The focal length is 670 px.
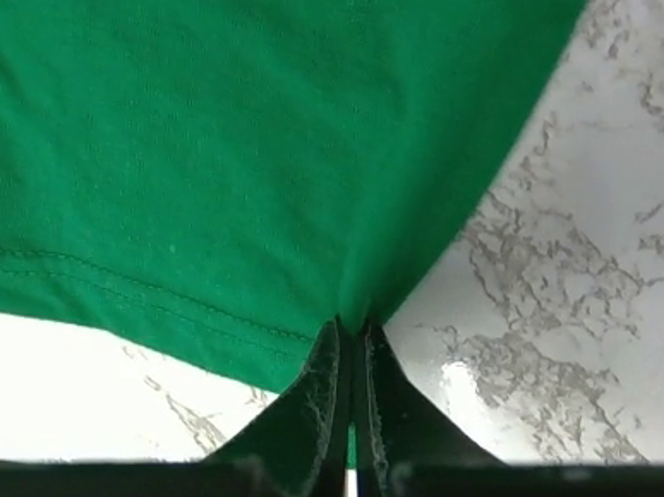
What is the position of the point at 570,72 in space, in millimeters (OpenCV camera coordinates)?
(39, -29, 108)

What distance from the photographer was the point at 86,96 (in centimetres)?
14.6

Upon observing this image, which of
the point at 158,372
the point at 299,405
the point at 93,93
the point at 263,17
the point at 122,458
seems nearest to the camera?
the point at 299,405

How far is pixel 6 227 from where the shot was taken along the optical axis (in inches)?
6.79

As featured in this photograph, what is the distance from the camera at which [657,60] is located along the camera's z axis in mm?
102

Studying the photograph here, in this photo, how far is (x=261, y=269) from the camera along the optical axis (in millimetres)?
149

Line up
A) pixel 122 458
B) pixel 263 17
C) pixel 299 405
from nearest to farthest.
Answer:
1. pixel 299 405
2. pixel 263 17
3. pixel 122 458

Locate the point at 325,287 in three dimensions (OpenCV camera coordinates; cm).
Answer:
(-0.1, 0.8, 14.5)

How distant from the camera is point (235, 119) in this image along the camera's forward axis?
5.30 inches

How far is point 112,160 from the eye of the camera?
0.495 feet

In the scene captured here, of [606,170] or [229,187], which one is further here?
[229,187]

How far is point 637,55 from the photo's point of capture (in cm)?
10.2

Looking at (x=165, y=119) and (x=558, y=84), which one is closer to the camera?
(x=558, y=84)

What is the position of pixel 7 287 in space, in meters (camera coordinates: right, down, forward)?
(-0.086, 0.010, 0.181)

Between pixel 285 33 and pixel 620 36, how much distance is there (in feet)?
0.189

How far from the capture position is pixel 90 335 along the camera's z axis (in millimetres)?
192

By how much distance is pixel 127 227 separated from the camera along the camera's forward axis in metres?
0.158

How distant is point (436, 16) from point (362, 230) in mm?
44

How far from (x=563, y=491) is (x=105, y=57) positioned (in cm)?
13.2

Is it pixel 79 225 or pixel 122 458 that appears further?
pixel 122 458

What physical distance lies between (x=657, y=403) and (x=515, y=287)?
37 millimetres

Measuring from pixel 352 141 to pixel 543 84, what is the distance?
36 mm

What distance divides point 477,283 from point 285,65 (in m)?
0.057
